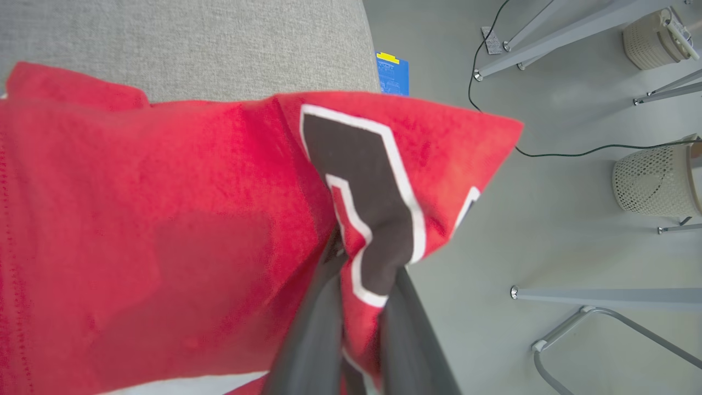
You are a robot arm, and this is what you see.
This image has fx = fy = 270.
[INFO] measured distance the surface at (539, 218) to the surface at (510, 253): 7 in
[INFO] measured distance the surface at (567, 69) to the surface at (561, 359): 43 in
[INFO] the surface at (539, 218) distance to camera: 35 in
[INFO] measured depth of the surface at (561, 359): 34 in
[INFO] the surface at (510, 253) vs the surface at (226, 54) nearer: the surface at (226, 54)
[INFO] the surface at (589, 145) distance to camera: 41 in
